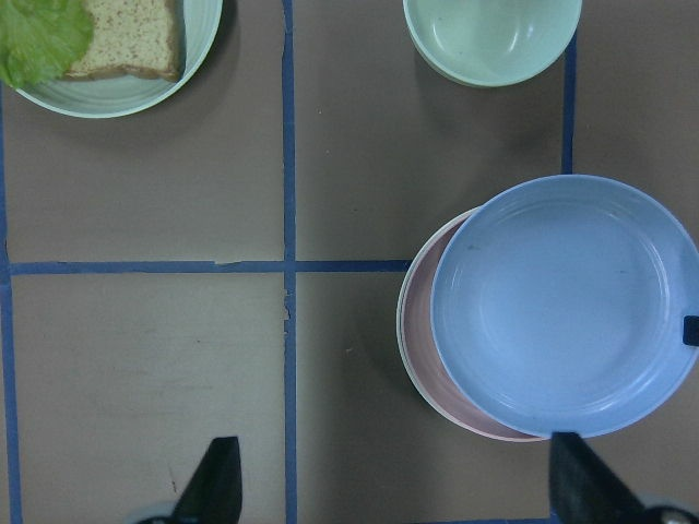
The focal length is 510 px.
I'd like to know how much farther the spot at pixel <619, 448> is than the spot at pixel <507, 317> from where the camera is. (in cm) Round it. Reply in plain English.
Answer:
How much farther the spot at pixel <619, 448> is than the spot at pixel <507, 317> from the camera: 7 cm.
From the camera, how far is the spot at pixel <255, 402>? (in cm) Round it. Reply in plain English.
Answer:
The spot at pixel <255, 402> appears at a camera distance of 46 cm.
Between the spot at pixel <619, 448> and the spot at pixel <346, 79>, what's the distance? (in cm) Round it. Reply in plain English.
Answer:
The spot at pixel <619, 448> and the spot at pixel <346, 79> sit about 42 cm from each other.
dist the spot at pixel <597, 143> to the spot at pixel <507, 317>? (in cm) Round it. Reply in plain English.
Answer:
The vector from the spot at pixel <597, 143> to the spot at pixel <507, 317> has a length of 18 cm.
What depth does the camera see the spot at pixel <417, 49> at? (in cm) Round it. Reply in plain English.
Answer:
The estimated depth of the spot at pixel <417, 49> from the camera is 44 cm.
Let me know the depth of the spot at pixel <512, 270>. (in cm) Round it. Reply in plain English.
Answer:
Measured from the camera, the spot at pixel <512, 270> is 40 cm away.
